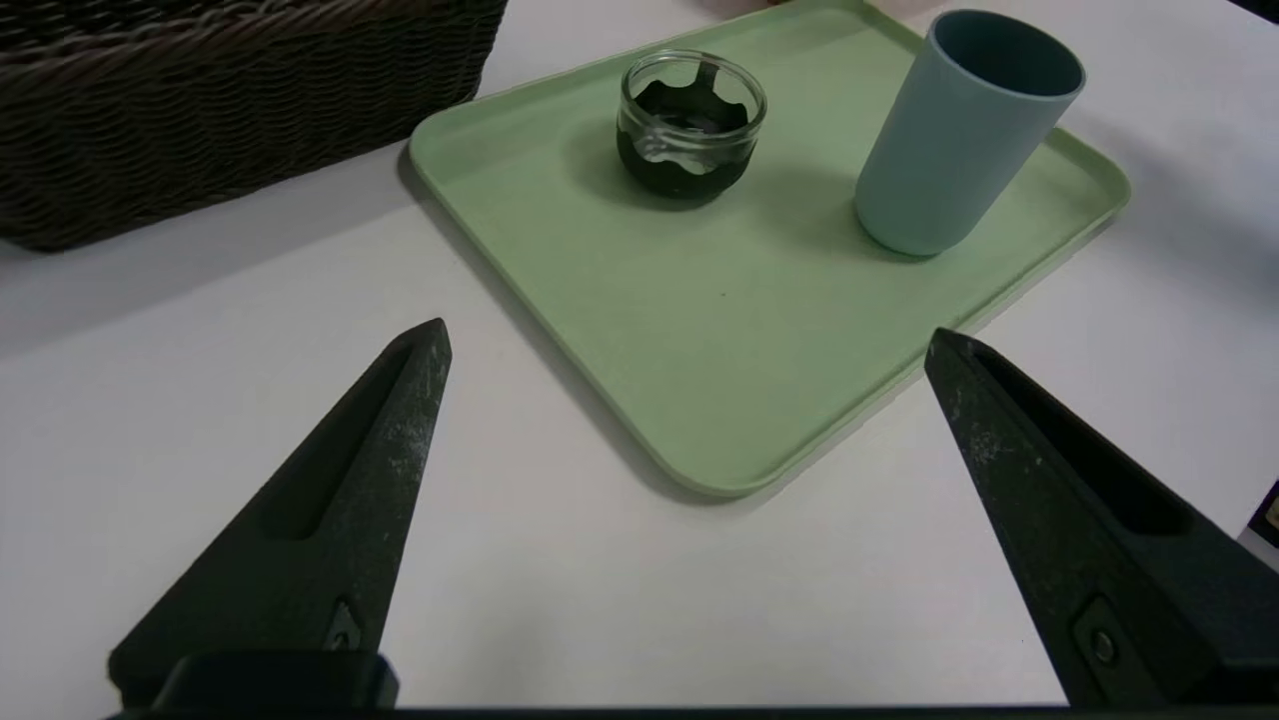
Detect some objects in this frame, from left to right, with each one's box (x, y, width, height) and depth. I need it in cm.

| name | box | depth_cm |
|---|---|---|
| dark brown wicker basket | [0, 0, 506, 251] | 24.4 |
| green tray | [411, 0, 718, 496] | 30.7 |
| small glass jar | [617, 50, 150, 151] | 36.6 |
| blue-gray cup | [855, 10, 230, 246] | 26.5 |

